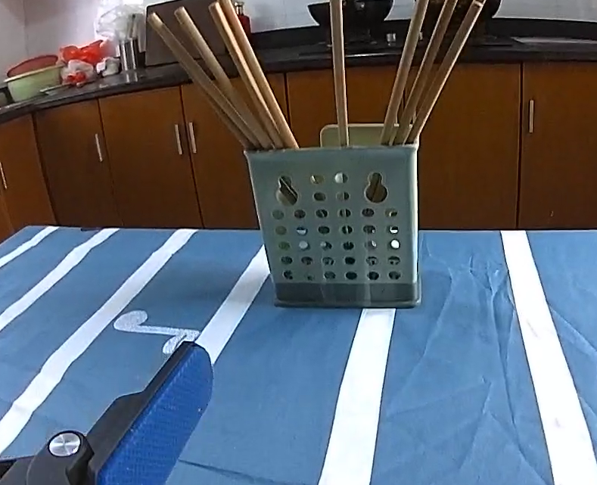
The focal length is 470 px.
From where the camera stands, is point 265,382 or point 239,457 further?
point 265,382

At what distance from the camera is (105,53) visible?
2.088 m

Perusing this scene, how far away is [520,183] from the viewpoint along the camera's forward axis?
145.2 cm

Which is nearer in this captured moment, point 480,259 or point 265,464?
point 265,464

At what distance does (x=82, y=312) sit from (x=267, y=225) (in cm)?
23.3

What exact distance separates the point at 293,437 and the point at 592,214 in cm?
157.6

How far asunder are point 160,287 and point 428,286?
27.6 centimetres

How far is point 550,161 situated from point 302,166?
1348 mm

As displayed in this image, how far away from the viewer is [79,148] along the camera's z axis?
1.767m

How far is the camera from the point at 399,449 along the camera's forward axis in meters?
0.261

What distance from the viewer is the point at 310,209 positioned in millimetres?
374

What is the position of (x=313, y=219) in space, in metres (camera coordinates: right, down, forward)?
(0.012, -0.018, 0.378)

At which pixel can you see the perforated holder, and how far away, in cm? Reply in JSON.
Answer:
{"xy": [342, 232], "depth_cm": 37.8}

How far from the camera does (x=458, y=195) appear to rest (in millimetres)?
1522

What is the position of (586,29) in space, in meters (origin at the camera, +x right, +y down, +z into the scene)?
(1.229, -0.947, 1.611)

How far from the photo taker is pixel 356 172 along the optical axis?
34.8 cm

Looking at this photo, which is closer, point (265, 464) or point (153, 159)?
point (265, 464)

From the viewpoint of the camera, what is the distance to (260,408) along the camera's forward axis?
0.312 metres
